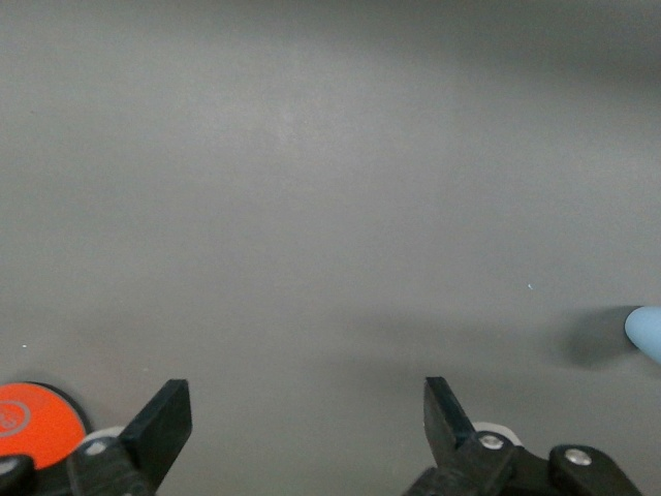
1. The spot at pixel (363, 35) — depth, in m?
0.509 meters
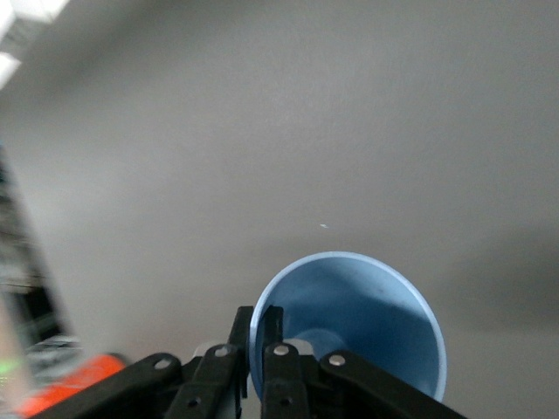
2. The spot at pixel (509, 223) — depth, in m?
0.320 meters
